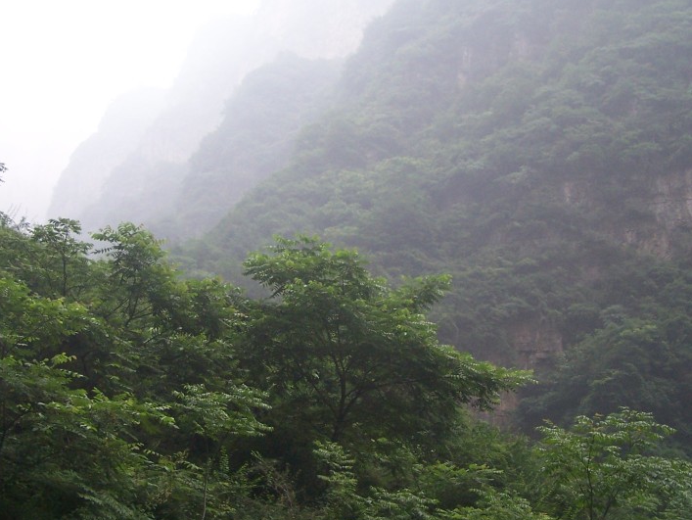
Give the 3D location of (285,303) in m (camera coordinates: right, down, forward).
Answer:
(-1.00, 0.70, 11.09)

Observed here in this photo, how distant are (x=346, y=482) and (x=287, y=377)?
11.6ft

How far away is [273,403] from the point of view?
10946 millimetres

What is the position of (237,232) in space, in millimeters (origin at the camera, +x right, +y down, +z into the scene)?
(-7059, -1795, 43506)

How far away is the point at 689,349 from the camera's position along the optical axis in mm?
28100

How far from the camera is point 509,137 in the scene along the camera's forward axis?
143ft

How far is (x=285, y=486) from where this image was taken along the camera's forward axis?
877 centimetres

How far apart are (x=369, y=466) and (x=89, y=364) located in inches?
180

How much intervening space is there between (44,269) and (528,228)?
32370 mm

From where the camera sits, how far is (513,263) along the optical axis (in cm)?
3714

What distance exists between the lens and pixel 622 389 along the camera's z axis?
2683cm

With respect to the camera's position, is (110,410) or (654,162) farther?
(654,162)

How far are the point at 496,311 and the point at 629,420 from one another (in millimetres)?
25481

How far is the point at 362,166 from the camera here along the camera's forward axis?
50287 millimetres

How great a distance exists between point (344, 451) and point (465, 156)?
120ft

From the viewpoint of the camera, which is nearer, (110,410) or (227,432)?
(110,410)

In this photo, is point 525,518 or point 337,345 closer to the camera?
point 525,518

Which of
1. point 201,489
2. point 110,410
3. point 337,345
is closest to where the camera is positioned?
point 110,410

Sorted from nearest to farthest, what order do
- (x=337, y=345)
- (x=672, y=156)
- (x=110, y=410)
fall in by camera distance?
(x=110, y=410)
(x=337, y=345)
(x=672, y=156)

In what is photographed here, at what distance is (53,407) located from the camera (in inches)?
235

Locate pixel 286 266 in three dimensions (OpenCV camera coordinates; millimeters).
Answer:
(-996, 109, 11193)

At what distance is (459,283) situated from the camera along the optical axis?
1404 inches

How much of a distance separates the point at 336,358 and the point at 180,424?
287 cm
